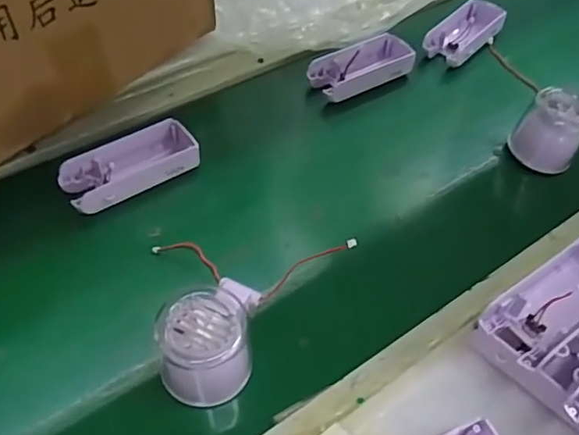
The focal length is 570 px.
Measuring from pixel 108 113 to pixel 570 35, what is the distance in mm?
559

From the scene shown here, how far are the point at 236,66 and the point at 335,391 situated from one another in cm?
35.5

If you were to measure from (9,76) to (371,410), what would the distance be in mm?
342

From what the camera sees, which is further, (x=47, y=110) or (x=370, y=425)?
(x=47, y=110)

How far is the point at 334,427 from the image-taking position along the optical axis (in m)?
0.34

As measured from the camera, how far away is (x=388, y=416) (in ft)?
1.13

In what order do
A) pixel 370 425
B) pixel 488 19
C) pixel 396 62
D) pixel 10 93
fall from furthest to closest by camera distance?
pixel 488 19, pixel 396 62, pixel 10 93, pixel 370 425

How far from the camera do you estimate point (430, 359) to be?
1.228 feet

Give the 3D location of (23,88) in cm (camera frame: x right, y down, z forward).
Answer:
(-20.0, -9.7, 43.0)

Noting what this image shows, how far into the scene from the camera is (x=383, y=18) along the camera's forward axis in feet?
2.08

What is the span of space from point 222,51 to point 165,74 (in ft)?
0.21

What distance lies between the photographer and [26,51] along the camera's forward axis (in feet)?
1.37

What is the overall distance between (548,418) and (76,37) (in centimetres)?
42.7

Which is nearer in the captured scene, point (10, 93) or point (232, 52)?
point (10, 93)

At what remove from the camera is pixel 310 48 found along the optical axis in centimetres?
59.6

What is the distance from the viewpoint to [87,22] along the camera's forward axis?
445 millimetres

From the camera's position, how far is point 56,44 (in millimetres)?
434

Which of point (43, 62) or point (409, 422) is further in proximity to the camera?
point (43, 62)

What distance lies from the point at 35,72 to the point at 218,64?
19.7 cm

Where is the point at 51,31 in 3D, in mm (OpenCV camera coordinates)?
(-176, -138, 425)

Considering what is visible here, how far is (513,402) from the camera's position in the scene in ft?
1.18

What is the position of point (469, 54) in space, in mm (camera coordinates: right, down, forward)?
(189, -172, 603)

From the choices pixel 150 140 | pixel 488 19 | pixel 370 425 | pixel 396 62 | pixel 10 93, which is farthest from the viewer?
pixel 488 19
